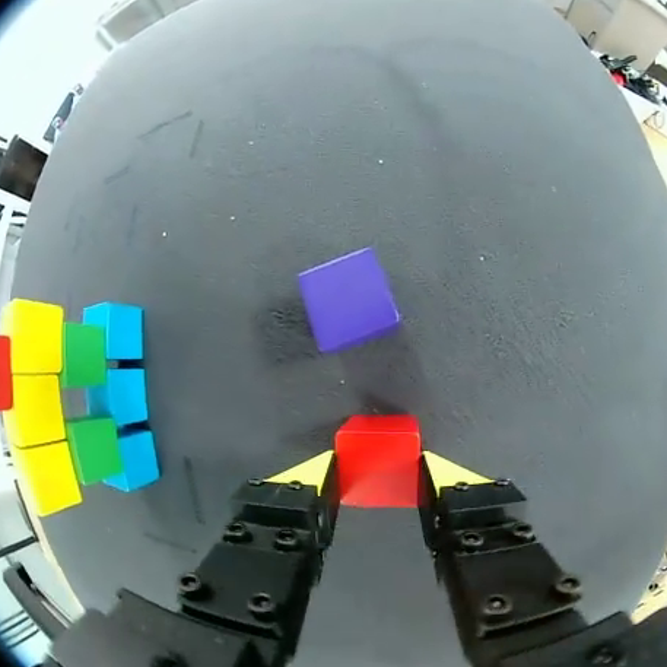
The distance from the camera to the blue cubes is 12.2 centimetres.
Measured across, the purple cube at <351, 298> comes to 3.0 centimetres.
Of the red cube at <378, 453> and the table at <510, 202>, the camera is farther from the table.
